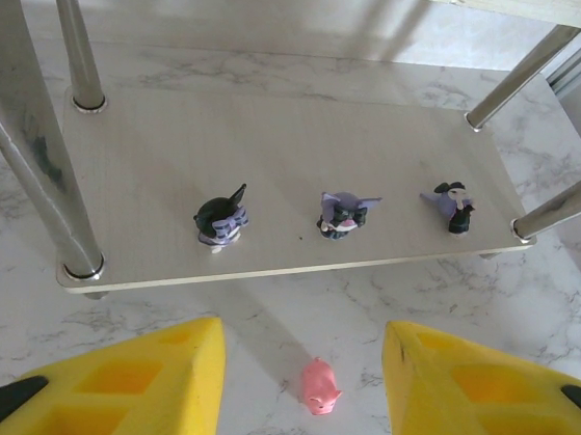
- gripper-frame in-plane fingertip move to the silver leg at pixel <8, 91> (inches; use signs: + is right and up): [-4.2, 1.6]
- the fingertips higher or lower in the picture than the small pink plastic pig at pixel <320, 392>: higher
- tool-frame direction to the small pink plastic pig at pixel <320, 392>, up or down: down
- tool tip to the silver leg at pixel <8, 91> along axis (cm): 7.4
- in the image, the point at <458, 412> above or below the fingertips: below
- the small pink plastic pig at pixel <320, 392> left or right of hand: right
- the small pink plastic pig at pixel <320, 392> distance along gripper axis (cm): 17.0
